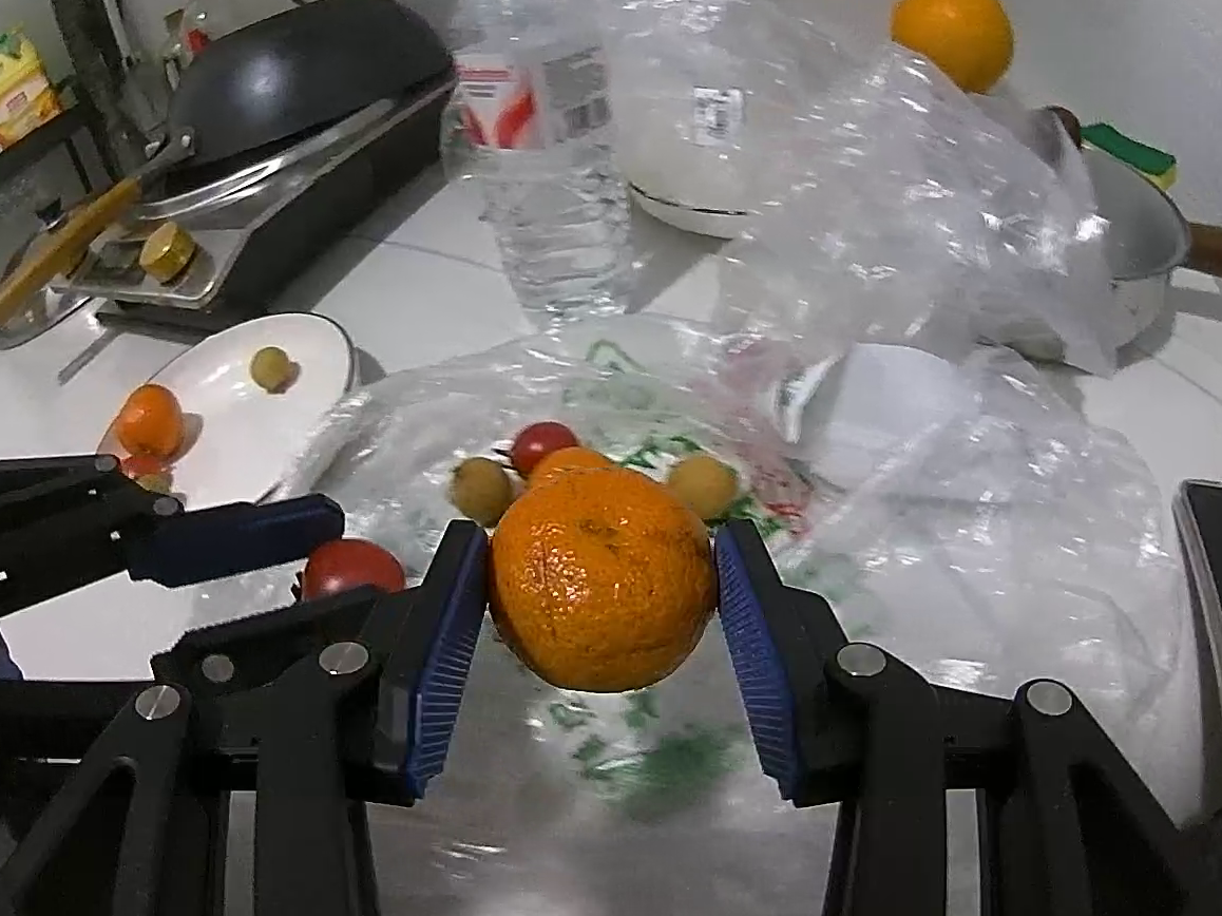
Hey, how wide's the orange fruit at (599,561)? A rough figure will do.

39 mm

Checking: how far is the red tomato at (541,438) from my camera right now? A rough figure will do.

261 mm

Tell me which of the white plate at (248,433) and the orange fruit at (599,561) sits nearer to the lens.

the orange fruit

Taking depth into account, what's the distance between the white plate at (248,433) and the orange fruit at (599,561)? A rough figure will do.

290 mm

